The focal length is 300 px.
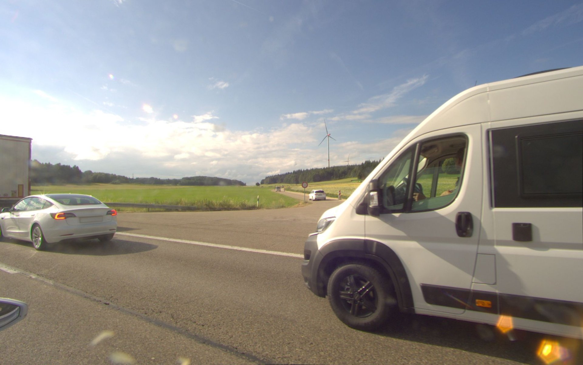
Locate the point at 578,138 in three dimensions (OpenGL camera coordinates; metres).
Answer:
(2.24, 0.37, -2.33)

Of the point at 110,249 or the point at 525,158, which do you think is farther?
the point at 110,249

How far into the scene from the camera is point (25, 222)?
830 centimetres

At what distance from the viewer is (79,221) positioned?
795 centimetres

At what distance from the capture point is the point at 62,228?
25.1 ft

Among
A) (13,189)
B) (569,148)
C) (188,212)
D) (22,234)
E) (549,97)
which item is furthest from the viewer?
(188,212)

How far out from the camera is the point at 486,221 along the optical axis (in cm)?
259

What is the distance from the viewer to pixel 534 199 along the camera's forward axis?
2.40 m

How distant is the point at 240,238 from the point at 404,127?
24.0 feet

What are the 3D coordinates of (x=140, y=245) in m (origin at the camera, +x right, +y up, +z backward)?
(-4.21, -1.55, -8.30)

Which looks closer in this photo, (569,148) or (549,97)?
(569,148)

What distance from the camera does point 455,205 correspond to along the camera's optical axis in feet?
8.93

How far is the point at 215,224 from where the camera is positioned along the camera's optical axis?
1359 centimetres

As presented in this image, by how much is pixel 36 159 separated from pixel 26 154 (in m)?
0.48

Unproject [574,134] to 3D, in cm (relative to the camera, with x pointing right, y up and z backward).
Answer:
(222, 40, -234)

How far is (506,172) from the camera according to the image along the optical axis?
253 centimetres

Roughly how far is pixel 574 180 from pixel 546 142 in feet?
1.13

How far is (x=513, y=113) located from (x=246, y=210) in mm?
21704

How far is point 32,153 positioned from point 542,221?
19121mm

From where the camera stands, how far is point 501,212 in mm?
2551

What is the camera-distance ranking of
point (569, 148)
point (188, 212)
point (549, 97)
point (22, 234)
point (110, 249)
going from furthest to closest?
point (188, 212) > point (22, 234) > point (110, 249) > point (549, 97) > point (569, 148)

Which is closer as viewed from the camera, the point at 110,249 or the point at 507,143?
the point at 507,143

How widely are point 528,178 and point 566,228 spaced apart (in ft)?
1.46
